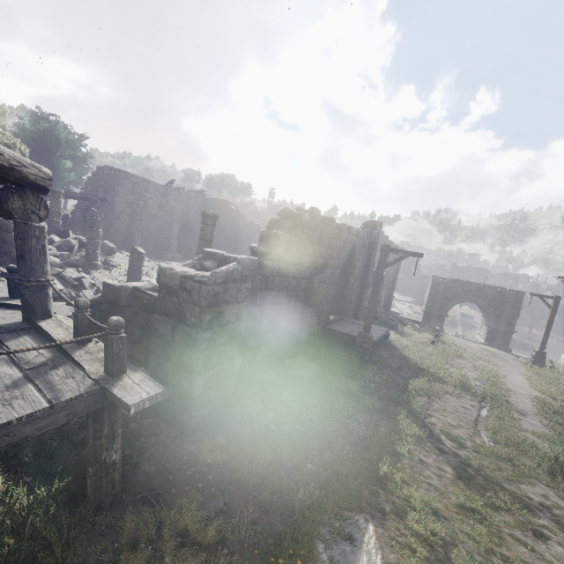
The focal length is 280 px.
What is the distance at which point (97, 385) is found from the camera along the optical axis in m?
3.60

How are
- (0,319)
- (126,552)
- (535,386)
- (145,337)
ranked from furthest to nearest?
(535,386) > (145,337) > (0,319) > (126,552)

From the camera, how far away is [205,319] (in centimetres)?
528

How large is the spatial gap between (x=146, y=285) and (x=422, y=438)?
746cm

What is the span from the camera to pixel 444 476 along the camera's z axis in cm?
554

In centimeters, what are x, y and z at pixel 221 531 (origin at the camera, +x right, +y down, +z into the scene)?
(-83, 345, 389)

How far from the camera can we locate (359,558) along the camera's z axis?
3.71 metres

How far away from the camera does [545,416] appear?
29.5ft

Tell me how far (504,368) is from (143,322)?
55.9 ft

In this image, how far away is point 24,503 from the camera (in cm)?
359

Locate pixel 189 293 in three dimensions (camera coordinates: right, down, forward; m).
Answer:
(-1.76, 0.23, 5.40)

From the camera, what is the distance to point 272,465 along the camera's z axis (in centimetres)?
496

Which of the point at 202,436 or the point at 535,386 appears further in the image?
the point at 535,386

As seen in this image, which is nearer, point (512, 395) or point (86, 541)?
point (86, 541)

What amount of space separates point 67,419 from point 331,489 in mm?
4171

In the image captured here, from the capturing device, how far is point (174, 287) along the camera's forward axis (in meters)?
5.54

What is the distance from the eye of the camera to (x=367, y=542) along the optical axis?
3.93m

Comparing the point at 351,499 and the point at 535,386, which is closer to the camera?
the point at 351,499

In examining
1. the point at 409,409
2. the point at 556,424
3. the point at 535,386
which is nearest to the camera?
the point at 409,409

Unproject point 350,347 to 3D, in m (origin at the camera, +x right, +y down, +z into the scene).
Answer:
(3.17, 3.05, 13.09)

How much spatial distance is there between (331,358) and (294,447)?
195 inches

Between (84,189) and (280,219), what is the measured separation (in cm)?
2475

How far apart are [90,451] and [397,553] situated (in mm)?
4385
